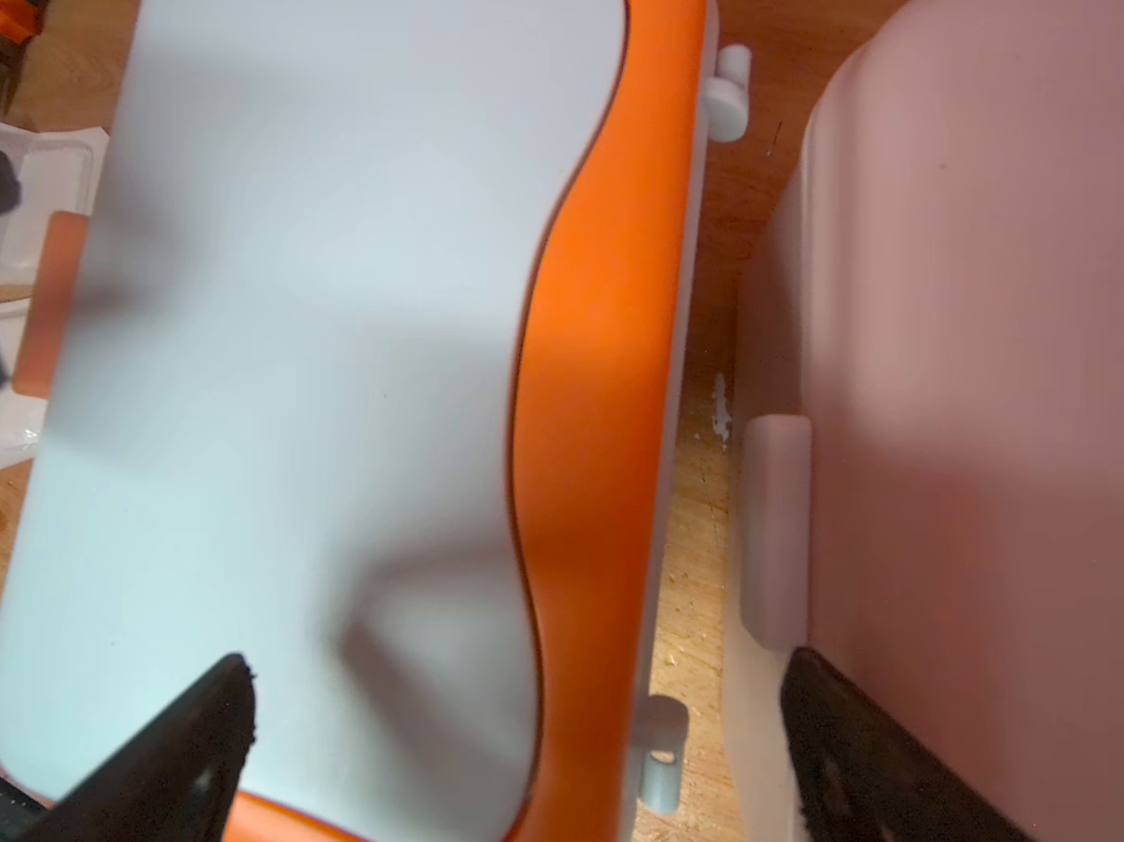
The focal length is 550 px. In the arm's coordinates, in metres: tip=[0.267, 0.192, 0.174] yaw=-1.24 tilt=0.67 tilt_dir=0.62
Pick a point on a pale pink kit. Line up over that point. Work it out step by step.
Pale pink kit: pixel (1023, 319)
Where the gripper would land: (528, 677)
Error right in the picture ~ 0.086 m
Error up in the picture ~ 0.058 m
Picture right, in the arm's axes = (cos(yaw), sin(yaw)) = (cos(-1.24), sin(-1.24)) = (0.325, -0.946)
Picture up, in the arm's axes = (-sin(yaw), cos(yaw)) = (0.946, 0.325)
Move = error right * picture right + error up * picture up = 0.086 * (0.325, -0.946) + 0.058 * (0.946, 0.325) = (0.083, -0.063) m
Goal = tip + move = (0.267, 0.192) + (0.083, -0.063) = (0.350, 0.129) m
Distance to move = sqrt(0.083**2 + (-0.063)**2) = 0.104 m
Lined up before the move (within 0.02 m)? 0.104 >= 0.02, so no
